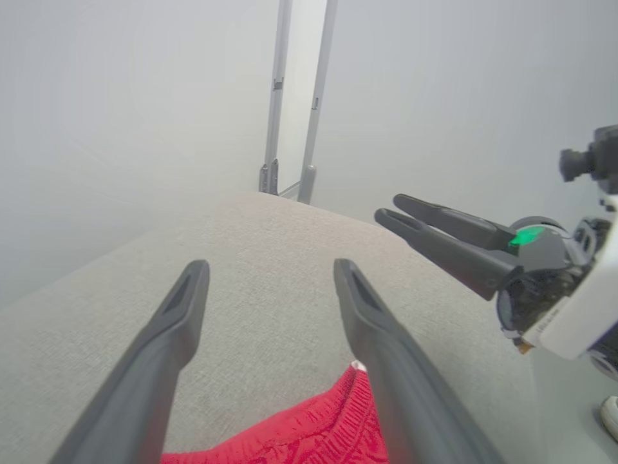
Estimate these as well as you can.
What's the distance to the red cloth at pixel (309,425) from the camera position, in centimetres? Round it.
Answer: 20cm
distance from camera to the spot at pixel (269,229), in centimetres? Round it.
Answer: 48cm
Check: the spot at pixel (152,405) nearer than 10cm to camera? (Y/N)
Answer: Y
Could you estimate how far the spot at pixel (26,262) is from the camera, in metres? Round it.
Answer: 0.50m
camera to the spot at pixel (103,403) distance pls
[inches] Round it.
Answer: 2in
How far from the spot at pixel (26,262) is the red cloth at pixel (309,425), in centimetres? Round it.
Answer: 59cm
